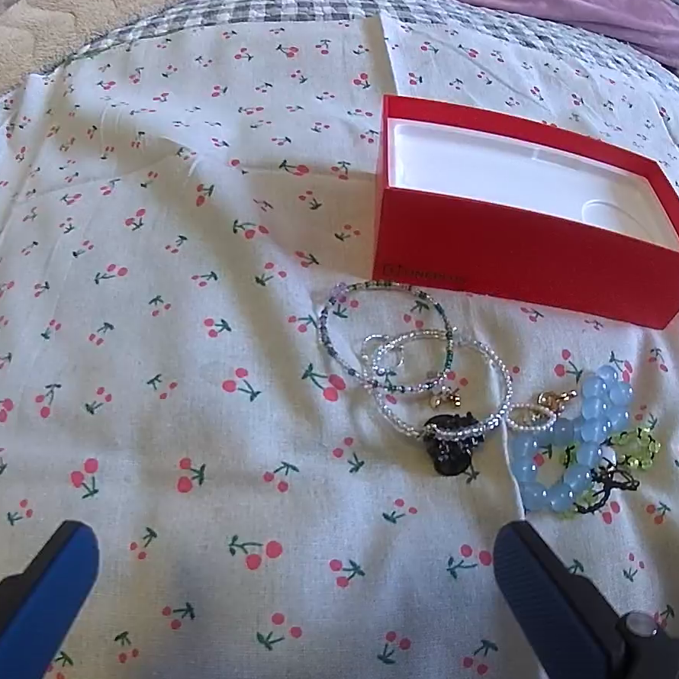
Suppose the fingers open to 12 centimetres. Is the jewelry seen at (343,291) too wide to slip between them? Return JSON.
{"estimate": false}

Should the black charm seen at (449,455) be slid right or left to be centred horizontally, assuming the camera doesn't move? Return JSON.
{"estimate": "left"}

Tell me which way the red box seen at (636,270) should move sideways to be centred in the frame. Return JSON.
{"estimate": "left"}

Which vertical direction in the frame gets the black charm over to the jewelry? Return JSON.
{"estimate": "up"}

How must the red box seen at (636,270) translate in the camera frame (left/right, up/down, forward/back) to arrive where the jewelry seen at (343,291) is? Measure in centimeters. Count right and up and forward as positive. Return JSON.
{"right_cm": -14.2, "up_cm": -1.2, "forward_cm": 3.8}

